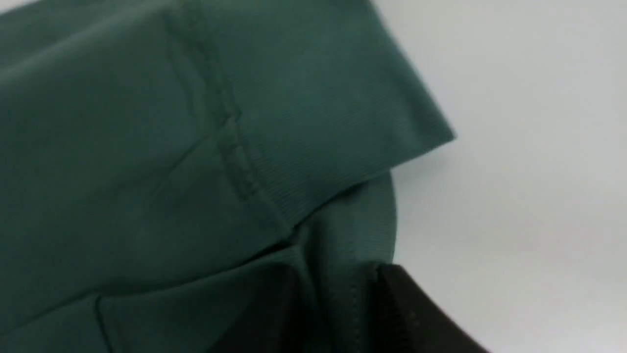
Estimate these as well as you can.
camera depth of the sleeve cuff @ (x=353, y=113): 11.5 cm
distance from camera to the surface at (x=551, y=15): 12.7 cm
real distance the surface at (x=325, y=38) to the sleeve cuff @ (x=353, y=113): 2.3 cm
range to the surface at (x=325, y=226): 10.9 cm
